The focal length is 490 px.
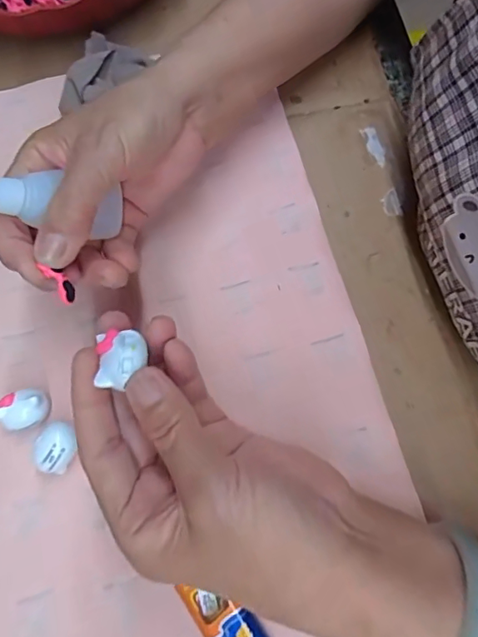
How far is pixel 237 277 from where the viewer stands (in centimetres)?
29.8

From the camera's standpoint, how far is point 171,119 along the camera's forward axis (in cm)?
23.3

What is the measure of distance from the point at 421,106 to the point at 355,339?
0.432 feet

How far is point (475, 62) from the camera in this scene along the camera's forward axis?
0.199m

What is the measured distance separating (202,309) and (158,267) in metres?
0.039

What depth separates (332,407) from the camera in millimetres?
280

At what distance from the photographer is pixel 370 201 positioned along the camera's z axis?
307 mm

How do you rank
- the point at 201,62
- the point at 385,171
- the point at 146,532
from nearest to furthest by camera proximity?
1. the point at 146,532
2. the point at 201,62
3. the point at 385,171

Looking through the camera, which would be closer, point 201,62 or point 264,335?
point 201,62

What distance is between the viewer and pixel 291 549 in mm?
192

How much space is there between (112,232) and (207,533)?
0.145 m

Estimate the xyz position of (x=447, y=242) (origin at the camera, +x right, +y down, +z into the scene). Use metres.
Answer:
(0.105, -0.040, 0.243)

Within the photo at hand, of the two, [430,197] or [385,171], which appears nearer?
[430,197]

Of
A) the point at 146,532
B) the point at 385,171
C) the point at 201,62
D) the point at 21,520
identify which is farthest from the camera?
the point at 385,171

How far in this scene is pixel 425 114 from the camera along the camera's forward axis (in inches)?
9.20

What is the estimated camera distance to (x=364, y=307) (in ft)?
0.962

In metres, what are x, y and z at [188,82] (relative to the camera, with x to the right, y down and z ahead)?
(-0.026, -0.125, 0.238)

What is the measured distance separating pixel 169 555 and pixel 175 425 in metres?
0.045

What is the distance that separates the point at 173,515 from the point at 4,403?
0.402 ft

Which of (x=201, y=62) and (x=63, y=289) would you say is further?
(x=201, y=62)

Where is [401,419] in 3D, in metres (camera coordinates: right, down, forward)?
(0.087, 0.050, 0.276)

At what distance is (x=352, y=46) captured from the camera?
341 millimetres

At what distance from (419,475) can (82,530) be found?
6.87 inches
